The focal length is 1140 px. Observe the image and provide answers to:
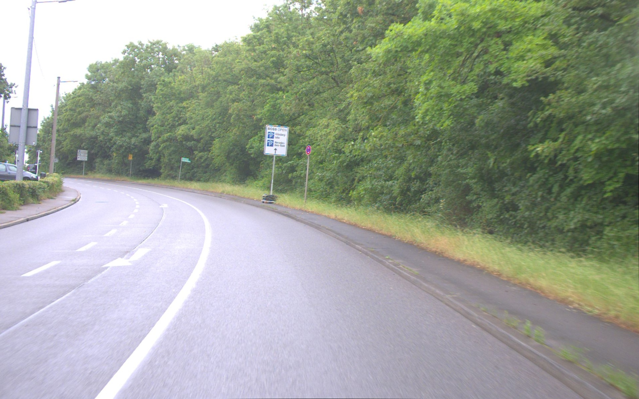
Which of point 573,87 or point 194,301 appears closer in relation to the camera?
point 194,301

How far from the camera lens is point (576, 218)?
20893 mm

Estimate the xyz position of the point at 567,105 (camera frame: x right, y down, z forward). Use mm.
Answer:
(4217, -1498, 19205)

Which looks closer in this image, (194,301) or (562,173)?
(194,301)

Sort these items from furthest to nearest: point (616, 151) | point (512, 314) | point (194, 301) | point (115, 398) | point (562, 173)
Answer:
point (562, 173)
point (616, 151)
point (194, 301)
point (512, 314)
point (115, 398)

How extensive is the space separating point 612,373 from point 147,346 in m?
4.30

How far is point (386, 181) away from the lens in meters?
42.6

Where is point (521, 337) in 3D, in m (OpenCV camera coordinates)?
(1.85, 1.29, 10.36)

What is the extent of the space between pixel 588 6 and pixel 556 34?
74cm

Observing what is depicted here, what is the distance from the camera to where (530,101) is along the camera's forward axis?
77.6 ft

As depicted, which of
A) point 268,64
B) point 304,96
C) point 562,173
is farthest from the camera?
point 268,64

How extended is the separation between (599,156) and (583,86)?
1.37 m

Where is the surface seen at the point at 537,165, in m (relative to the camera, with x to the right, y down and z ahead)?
(4.45, -0.60, 23.02)

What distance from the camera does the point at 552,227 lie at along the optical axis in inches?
969

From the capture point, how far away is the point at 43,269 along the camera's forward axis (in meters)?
18.2

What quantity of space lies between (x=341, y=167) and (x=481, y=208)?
25001 mm

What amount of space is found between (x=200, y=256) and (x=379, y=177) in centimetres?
2220

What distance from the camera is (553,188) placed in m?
22.1

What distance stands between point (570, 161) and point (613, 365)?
520 inches

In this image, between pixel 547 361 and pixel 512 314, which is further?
pixel 512 314

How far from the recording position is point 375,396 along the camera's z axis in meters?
8.12

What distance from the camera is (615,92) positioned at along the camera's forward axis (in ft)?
60.5

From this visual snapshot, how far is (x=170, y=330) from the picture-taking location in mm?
11465
